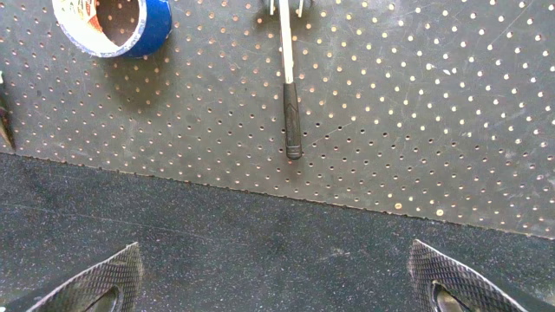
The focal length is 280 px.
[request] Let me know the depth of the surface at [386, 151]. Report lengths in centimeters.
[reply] About 32.8cm from the camera.
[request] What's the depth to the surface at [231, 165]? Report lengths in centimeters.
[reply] It's about 36.2cm away.
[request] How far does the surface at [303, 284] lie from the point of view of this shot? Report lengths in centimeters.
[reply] Close to 26.1cm.
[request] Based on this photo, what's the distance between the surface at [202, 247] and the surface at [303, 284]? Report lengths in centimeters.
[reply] ~10.7cm
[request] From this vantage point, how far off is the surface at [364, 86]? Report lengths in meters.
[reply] 0.301m or so.
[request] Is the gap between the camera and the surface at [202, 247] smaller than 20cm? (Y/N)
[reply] N.
